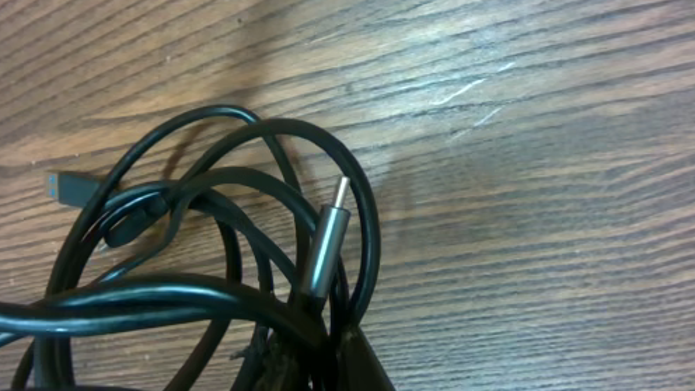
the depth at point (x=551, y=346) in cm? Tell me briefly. Its depth is about 16.5cm.
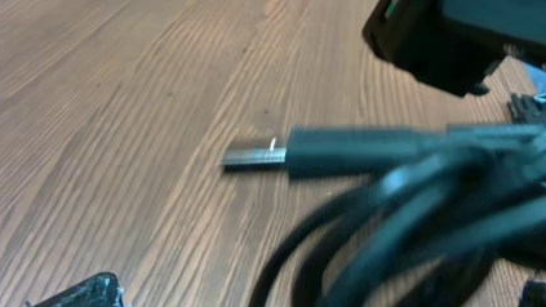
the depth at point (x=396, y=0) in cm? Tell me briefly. Its depth is about 13.3cm.
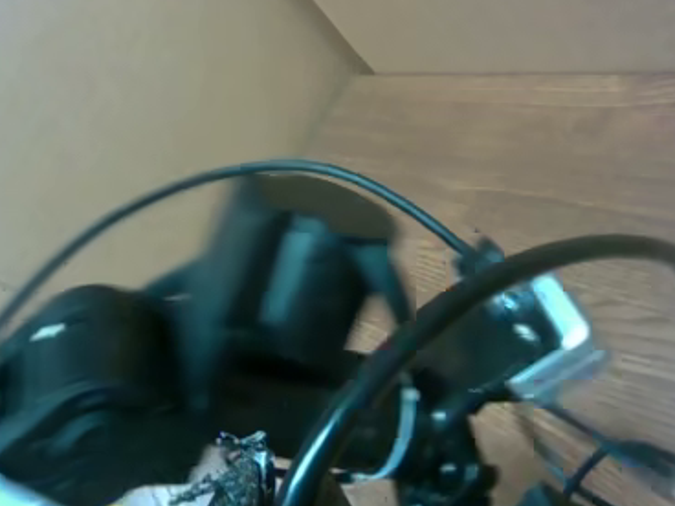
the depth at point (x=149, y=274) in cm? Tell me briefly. Its depth is about 90.2cm.
